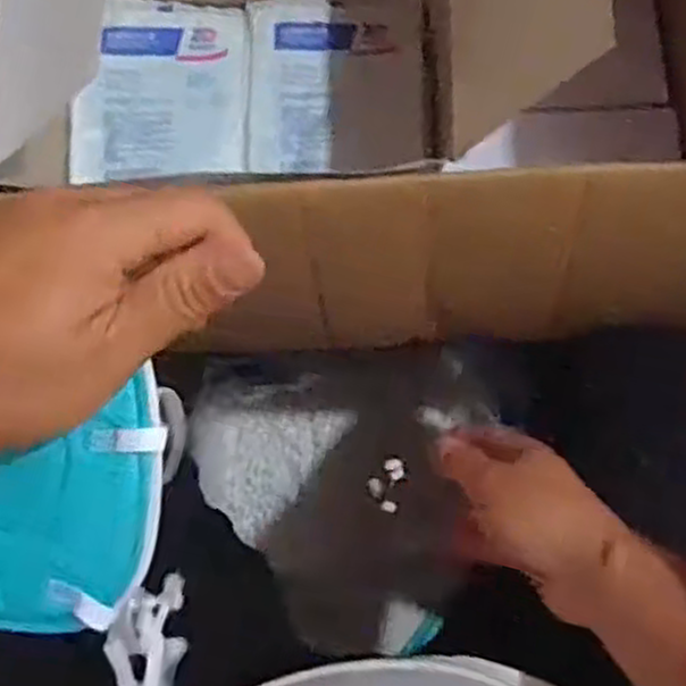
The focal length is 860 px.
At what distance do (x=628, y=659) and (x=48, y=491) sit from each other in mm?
240

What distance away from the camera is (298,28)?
0.629 m

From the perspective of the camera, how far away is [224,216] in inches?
10.79

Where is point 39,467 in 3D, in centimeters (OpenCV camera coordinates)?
(-9.6, 3.8, 28.1)

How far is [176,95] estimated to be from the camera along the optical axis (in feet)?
2.061

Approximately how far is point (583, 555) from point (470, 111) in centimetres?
23.4

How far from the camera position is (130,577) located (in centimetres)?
28.3

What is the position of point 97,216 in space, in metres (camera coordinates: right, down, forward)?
(-0.070, -0.037, 0.246)

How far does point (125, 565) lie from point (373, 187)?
27.3 cm

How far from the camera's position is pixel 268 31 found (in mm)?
631

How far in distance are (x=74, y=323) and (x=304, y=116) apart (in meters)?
0.416

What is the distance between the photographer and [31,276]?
0.776 ft

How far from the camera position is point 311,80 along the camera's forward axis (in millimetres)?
622

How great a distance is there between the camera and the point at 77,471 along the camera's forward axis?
0.911 feet

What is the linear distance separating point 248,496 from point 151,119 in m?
0.455

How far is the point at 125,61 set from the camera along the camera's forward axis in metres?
0.624

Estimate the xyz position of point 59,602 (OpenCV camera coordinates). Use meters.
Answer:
(-0.090, 0.081, 0.288)
